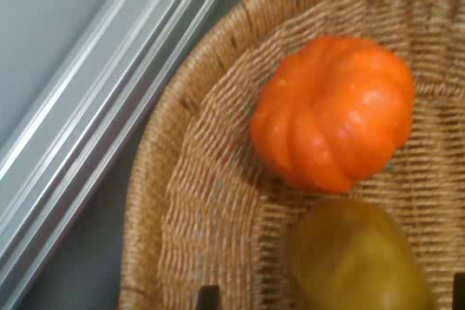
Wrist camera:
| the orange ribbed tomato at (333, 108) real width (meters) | 0.07 |
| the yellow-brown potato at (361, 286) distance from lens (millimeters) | 230 |
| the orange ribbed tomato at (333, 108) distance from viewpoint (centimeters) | 24 |
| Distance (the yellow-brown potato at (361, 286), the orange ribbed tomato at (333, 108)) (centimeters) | 8 |
